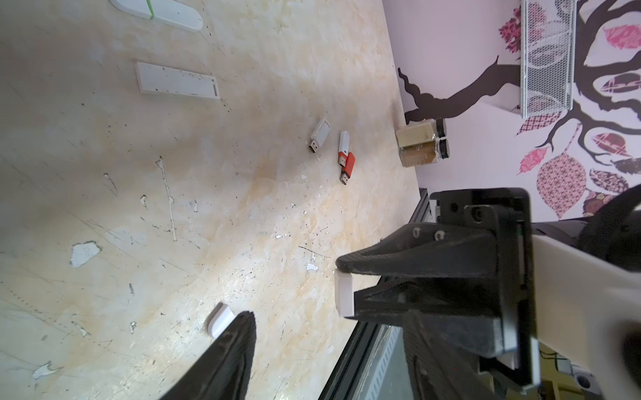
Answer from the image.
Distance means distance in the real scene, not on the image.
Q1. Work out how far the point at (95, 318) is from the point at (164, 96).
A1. Around 14.1 cm.

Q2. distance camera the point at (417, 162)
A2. Around 56.9 cm.

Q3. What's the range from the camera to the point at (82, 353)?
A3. Around 13.6 cm.

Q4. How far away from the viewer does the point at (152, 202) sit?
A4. Around 16.5 cm.

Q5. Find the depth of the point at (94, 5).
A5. Around 14.4 cm.

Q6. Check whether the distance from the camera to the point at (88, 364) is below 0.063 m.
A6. No.

